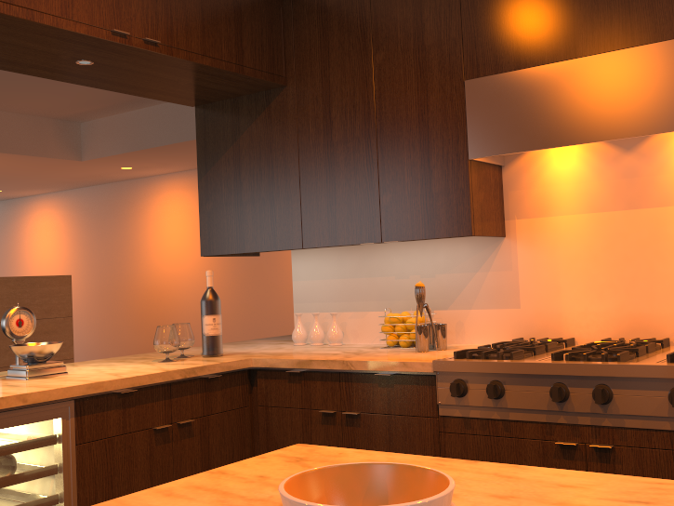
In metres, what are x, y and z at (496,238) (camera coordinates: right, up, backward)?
(0.69, 0.06, -3.52)

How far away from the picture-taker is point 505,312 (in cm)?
350

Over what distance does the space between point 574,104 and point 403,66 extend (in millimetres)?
782

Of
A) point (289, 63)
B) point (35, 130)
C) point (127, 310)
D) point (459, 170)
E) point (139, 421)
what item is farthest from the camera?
point (127, 310)

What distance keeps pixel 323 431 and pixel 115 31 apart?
5.62ft

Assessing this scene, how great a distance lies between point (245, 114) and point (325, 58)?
1.73ft

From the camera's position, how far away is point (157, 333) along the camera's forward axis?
3472 mm

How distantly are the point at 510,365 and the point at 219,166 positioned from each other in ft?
6.38

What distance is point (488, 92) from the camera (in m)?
3.21

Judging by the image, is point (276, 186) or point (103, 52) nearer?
point (103, 52)

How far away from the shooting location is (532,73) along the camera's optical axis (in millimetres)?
3099

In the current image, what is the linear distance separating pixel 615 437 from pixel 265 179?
203 cm

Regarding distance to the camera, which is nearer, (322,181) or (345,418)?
(345,418)

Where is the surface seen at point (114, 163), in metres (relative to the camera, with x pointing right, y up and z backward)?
(-2.39, 0.97, -8.95)

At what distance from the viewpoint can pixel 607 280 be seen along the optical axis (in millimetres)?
3237

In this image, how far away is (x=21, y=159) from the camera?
844 cm

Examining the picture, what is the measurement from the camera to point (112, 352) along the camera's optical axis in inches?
416

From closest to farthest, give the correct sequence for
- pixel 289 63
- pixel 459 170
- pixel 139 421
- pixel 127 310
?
pixel 139 421 < pixel 459 170 < pixel 289 63 < pixel 127 310

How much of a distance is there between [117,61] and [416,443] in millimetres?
1892

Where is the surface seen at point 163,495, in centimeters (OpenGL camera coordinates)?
(-26, -36, -125)

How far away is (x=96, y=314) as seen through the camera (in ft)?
35.3

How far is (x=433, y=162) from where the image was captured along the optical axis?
11.0ft

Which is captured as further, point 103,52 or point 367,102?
point 367,102
